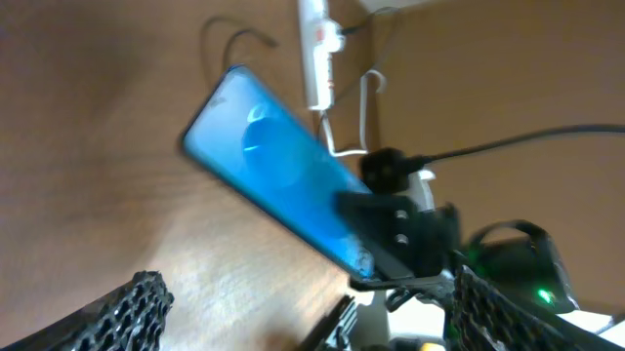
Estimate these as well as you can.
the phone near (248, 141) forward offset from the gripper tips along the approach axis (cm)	10
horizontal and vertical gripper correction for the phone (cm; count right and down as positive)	(-4, -1)
